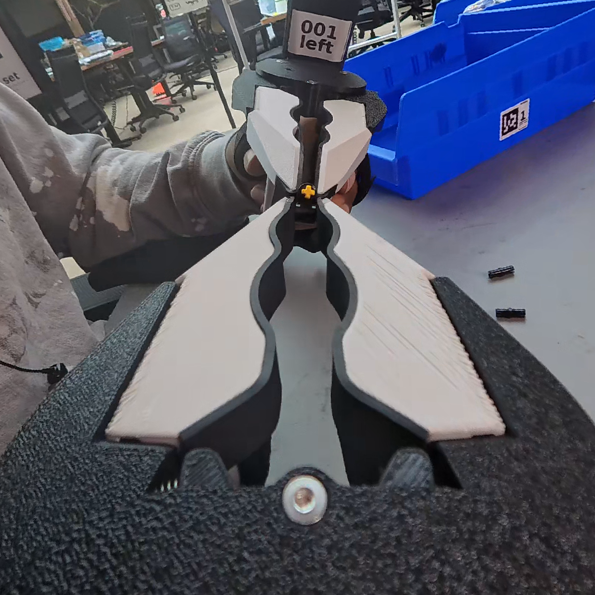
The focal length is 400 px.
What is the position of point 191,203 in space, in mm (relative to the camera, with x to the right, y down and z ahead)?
(-98, -91, 365)

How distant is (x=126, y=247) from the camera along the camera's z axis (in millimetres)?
408

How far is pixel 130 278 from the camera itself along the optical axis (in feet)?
1.322

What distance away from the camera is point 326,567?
0.051 m

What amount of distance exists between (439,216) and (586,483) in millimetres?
307

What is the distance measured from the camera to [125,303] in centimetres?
37.7

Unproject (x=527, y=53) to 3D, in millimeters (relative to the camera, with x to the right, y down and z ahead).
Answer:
(207, -222, 326)

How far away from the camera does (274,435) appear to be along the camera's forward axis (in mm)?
232

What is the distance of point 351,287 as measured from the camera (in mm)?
96

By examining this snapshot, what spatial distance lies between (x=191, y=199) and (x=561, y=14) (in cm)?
45.5

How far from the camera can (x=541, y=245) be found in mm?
276

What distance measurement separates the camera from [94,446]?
0.217ft

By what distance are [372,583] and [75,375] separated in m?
0.058

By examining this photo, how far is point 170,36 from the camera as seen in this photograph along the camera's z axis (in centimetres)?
449.7

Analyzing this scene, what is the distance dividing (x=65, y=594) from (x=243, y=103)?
0.651 feet

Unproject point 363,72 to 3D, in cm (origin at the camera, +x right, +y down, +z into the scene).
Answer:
(8.4, -29.1, 47.4)
